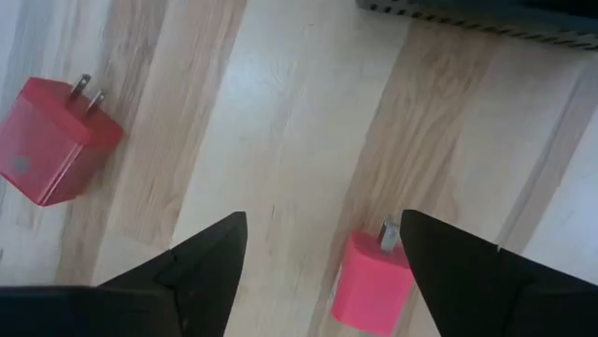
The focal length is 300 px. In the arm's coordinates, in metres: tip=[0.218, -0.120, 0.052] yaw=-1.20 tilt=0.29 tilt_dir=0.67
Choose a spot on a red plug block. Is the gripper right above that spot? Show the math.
Red plug block: pixel (61, 135)
Where the gripper would land: (329, 195)
Gap right in the picture ≈ -0.144 m
Gap up in the picture ≈ 0.036 m
Picture right, in the arm's axes = (cos(yaw), sin(yaw)) = (cos(-1.20), sin(-1.20)) = (0.362, -0.932)
Picture up, in the arm's axes = (-sin(yaw), cos(yaw)) = (0.932, 0.362)
Move = gap right × picture right + gap up × picture up = -0.144 × (0.362, -0.932) + 0.036 × (0.932, 0.362) = (-0.019, 0.147) m
Goal = tip + move = (0.218, -0.120) + (-0.019, 0.147) = (0.199, 0.027) m
Distance to move = √((-0.019)² + 0.147²) = 0.148 m
Lined up (within 0.02 m)? 0.148 ≥ 0.02, so no
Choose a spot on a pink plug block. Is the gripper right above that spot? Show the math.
Pink plug block: pixel (377, 276)
Where the gripper would land: (329, 195)
Gap right in the picture ≈ 0.024 m
Gap up in the picture ≈ -0.036 m
Picture right, in the arm's axes = (cos(yaw), sin(yaw)) = (cos(-1.20), sin(-1.20)) = (0.362, -0.932)
Picture up, in the arm's axes = (-sin(yaw), cos(yaw)) = (0.932, 0.362)
Move = gap right × picture right + gap up × picture up = 0.024 × (0.362, -0.932) + (-0.036) × (0.932, 0.362) = (-0.025, -0.035) m
Goal = tip + move = (0.218, -0.120) + (-0.025, -0.035) = (0.193, -0.155) m
Distance to move = √((-0.025)² + (-0.035)²) = 0.043 m
Lined up (within 0.02 m)? 0.043 ≥ 0.02, so no
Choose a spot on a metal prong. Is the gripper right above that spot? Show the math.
Metal prong: pixel (86, 78)
Where the gripper would land: (329, 195)
Gap right in the picture ≈ -0.147 m
Gap up in the picture ≈ 0.072 m
Picture right, in the arm's axes = (cos(yaw), sin(yaw)) = (cos(-1.20), sin(-1.20)) = (0.362, -0.932)
Picture up, in the arm's axes = (-sin(yaw), cos(yaw)) = (0.932, 0.362)
Move = gap right × picture right + gap up × picture up = -0.147 × (0.362, -0.932) + 0.072 × (0.932, 0.362) = (0.014, 0.163) m
Goal = tip + move = (0.218, -0.120) + (0.014, 0.163) = (0.232, 0.043) m
Distance to move = √(0.014² + 0.163²) = 0.164 m
Lined up (within 0.02 m)? 0.164 ≥ 0.02, so no
